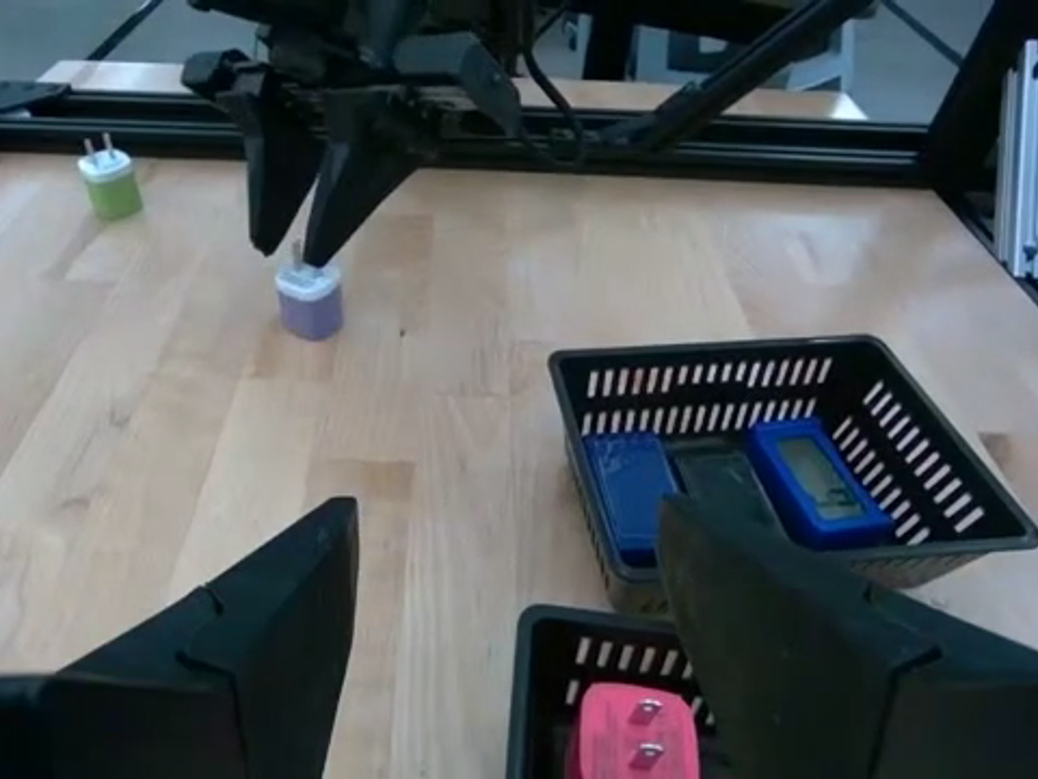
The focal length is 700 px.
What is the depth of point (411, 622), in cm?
27.2
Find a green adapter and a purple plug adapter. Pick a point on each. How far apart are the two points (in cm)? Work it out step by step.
Green adapter: pixel (109, 182), depth ≈ 45.2 cm
Purple plug adapter: pixel (310, 301), depth ≈ 36.6 cm
Offset in the image plane ≈ 17.2 cm
Depth offset = 45.2 − 36.6 = 8.6 cm
Straight-line distance = √(offset in the image plane² + depth offset²) = √(17.2² + 8.6²) = 19.2 cm
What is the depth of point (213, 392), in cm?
35.6
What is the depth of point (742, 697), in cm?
8.2
